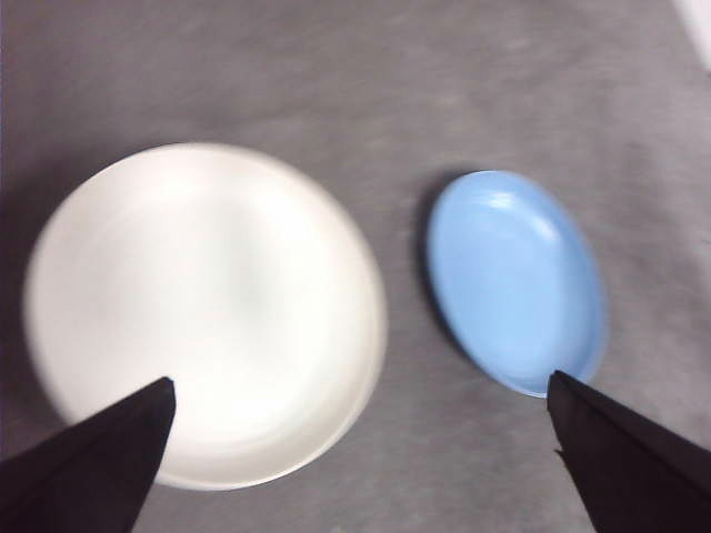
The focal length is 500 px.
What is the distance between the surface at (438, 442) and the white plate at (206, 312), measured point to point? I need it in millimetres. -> 190
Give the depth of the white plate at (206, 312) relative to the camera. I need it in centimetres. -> 30.8
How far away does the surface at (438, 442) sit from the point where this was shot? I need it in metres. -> 0.367
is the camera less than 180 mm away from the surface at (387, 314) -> no
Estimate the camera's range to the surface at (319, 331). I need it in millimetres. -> 338
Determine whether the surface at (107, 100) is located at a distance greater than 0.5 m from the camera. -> no
